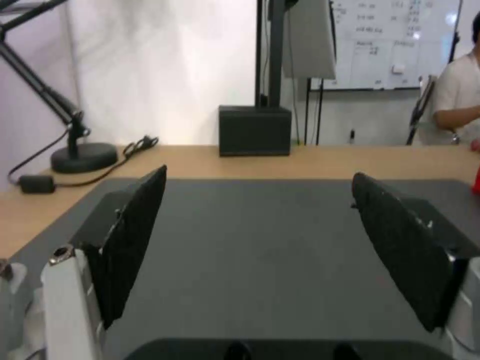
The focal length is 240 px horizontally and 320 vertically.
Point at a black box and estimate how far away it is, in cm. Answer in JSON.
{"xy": [250, 131], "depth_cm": 66.3}
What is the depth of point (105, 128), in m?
0.761
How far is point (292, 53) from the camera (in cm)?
187.4
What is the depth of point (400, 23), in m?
2.648
